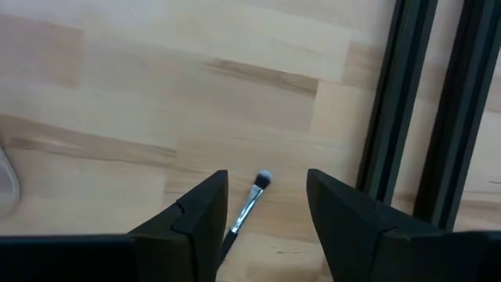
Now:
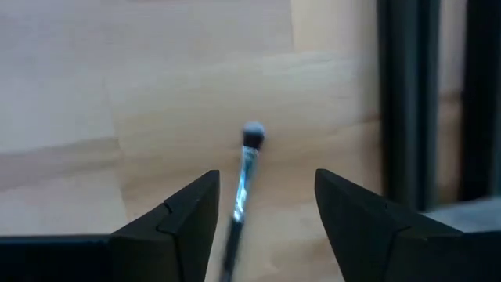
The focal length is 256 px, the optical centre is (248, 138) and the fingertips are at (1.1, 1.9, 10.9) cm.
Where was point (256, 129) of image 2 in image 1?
[266, 175]
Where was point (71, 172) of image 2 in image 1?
[132, 162]
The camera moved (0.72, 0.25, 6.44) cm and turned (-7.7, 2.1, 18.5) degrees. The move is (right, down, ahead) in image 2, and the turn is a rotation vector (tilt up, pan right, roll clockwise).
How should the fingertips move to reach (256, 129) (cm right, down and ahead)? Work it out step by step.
Same point in image 1: (266, 175)
Lens distortion: small
With the camera's turn undone = (266, 175) rotated by (7.7, -2.1, -18.5) degrees = (262, 135)
Disparity in x = 262 - 256 = 6 px, too small to triangulate
Depth ~ 14.5 cm
Right of the camera = (x - centre x) * depth / focal length = (256 - 248) * 14.5 / 256 = 0.5 cm
Down from the camera = (y - centre y) * depth / focal length = (129 - 138) * 14.5 / 256 = -0.5 cm
Offset = (right, down, depth) - fingertips = (0.5, -0.5, 14.5) - (1.1, 1.9, 10.9) = (-0.6, -2.4, 3.6) cm
Between the fingers? no
